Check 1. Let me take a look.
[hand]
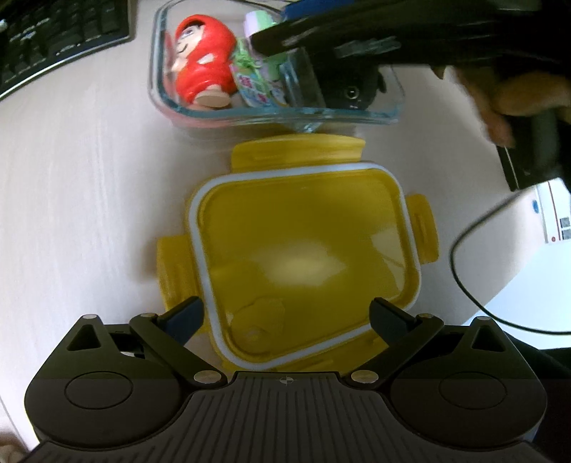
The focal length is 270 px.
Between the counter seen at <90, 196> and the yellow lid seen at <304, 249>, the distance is 17 centimetres.
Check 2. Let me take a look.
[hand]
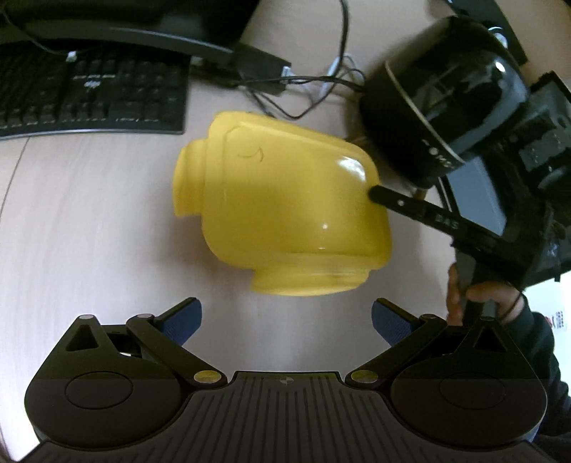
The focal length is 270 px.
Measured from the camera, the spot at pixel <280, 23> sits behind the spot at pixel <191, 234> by 7 centimetres.
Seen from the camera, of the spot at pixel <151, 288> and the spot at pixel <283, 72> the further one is the spot at pixel <283, 72>.
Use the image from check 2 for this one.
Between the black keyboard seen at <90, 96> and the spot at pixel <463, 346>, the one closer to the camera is the spot at pixel <463, 346>.
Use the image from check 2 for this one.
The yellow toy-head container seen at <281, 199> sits 22 centimetres from the camera.
